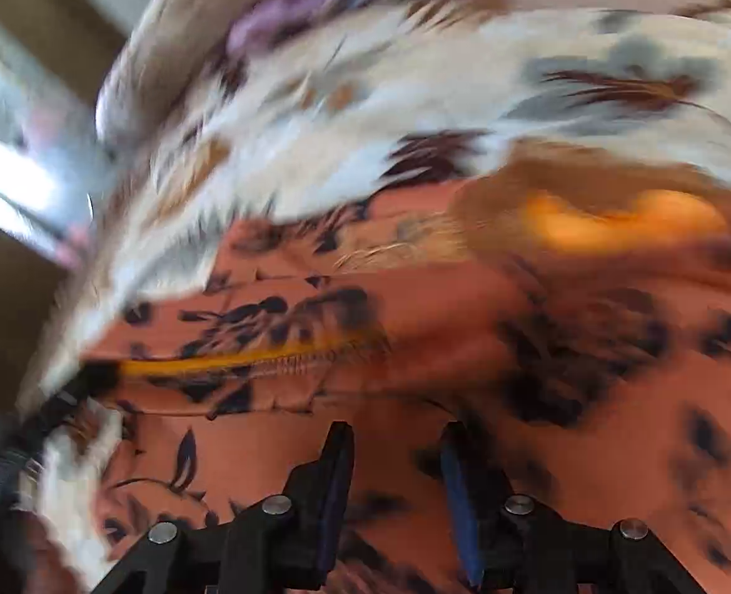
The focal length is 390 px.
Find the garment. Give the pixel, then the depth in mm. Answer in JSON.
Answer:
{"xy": [638, 390], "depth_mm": 94}

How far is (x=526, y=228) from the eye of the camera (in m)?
0.150

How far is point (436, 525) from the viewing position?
0.099 metres

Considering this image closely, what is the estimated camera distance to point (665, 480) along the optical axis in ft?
0.247

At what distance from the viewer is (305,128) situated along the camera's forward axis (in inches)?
11.75

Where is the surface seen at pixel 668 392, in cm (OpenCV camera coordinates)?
(9.3, 2.8, 8.9)

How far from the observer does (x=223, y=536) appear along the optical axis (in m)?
0.067

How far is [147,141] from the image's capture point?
55.2 centimetres

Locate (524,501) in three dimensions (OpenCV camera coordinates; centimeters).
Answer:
(3.4, 4.4, 7.0)

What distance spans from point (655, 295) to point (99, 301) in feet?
1.639

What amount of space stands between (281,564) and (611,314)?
0.123 metres

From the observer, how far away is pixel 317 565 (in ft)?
0.201

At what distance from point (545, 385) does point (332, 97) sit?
0.978ft

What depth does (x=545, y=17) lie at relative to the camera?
24.1cm

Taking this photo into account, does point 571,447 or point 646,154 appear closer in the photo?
point 571,447

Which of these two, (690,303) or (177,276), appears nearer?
(690,303)

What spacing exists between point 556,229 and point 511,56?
0.183 m

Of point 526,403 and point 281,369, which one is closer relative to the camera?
point 526,403
